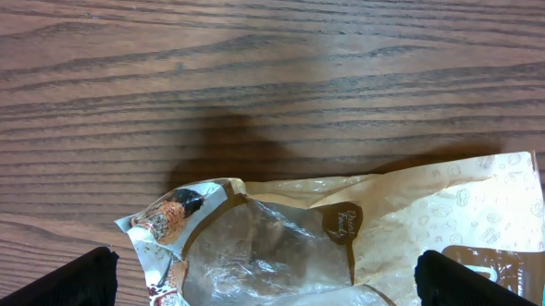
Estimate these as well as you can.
Q: Determine whether the surface at column 130, row 94 is positioned at a distance of less than 8 cm from the camera.
A: No
Q: What's the camera's distance to the surface at column 258, row 88 in cm?
A: 16.0 cm
Q: Estimate how far the surface at column 0, row 18 lies from the surface at column 243, row 190 in the physical scene. Measure in cm.
A: 16.0 cm
Q: Find the distance between the surface at column 130, row 94 and the surface at column 461, row 72. Measure in cm.
A: 17.6 cm
Q: In this image, which is closer: the surface at column 0, row 18 or the surface at column 465, row 252?
A: The surface at column 465, row 252
Q: Is the camera more than 10 cm away from the surface at column 273, row 187?
A: Yes
Q: How far does the surface at column 243, row 190 lie from the point of view of this shot in cm?
A: 15.0 cm
Q: How far does the camera sit from the surface at column 461, row 72 in cm?
A: 15.1 cm
